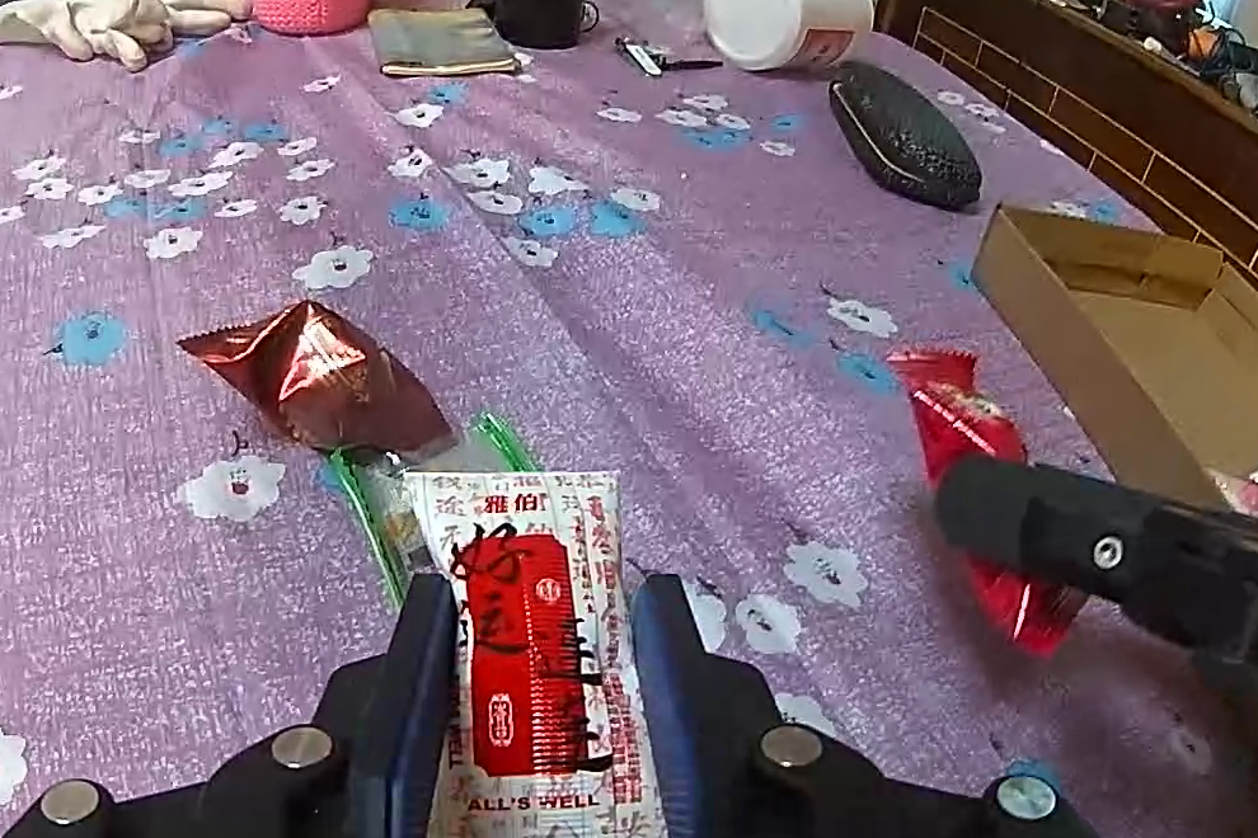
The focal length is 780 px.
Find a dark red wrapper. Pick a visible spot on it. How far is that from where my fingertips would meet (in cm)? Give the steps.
Where the fingertips would meet: at (544, 596), depth: about 13.1 cm
Dark red wrapper: at (314, 371), depth: about 17.5 cm
Forward = object depth - fingertip depth = 17.5 - 13.1 = 4.4 cm
Right of the fingertips: about -5.3 cm
Down from the fingertips: about -4.0 cm
Distance = sqrt(forward^2 + right^2 + down^2) = sqrt(4.4^2 + (-5.3)^2 + (-4.0)^2) = 8.0 cm
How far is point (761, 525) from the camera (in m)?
0.20
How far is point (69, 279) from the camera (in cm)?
23.8
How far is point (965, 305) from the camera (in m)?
0.30
